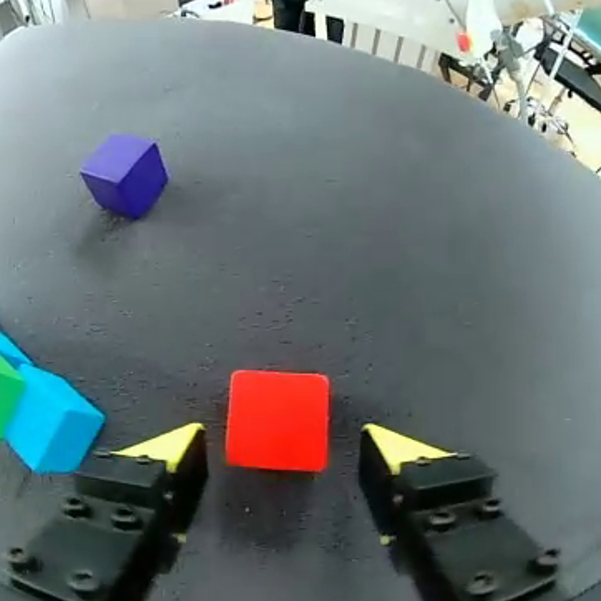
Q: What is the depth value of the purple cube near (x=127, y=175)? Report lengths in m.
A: around 0.144 metres
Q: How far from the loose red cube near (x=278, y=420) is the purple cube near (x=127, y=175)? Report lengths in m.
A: around 0.125 metres
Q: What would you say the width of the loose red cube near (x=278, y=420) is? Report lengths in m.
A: around 0.031 metres
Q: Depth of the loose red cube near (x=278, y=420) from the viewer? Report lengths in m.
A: around 0.101 metres
